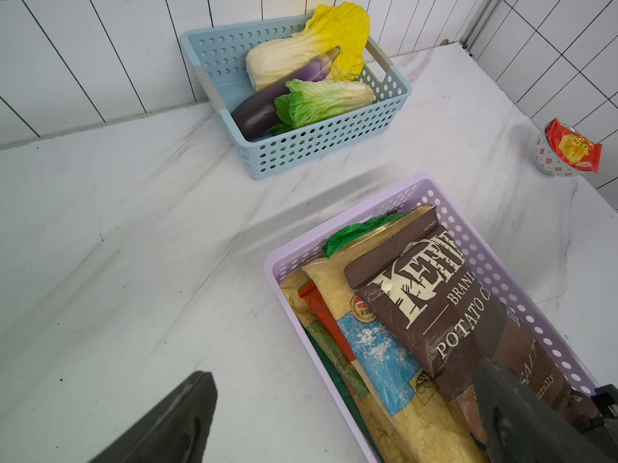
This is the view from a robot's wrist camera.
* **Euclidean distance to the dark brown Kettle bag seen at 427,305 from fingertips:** 17.1 cm
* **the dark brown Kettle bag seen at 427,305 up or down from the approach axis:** Down
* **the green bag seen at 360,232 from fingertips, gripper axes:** 3.8 cm to the right / 5.8 cm down / 22.6 cm forward
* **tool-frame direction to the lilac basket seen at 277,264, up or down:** Down
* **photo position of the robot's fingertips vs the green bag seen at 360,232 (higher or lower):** Lower
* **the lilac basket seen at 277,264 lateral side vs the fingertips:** Left
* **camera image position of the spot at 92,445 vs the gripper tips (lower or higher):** Lower
